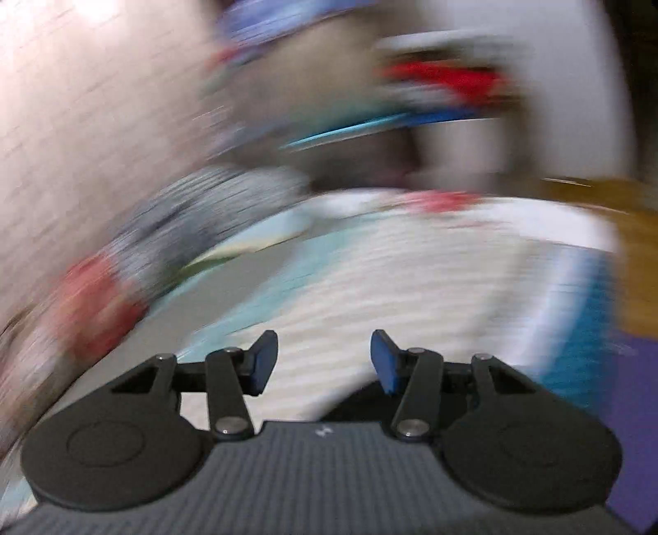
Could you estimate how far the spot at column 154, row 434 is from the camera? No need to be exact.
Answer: 2 inches.
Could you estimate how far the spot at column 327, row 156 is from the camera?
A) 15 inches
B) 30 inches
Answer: B
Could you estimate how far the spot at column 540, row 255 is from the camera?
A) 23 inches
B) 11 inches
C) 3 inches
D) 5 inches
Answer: B
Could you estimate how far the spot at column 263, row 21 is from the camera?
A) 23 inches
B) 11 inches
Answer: A
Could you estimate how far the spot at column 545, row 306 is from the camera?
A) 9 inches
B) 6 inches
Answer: A
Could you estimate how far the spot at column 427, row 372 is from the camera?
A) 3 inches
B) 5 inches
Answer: A
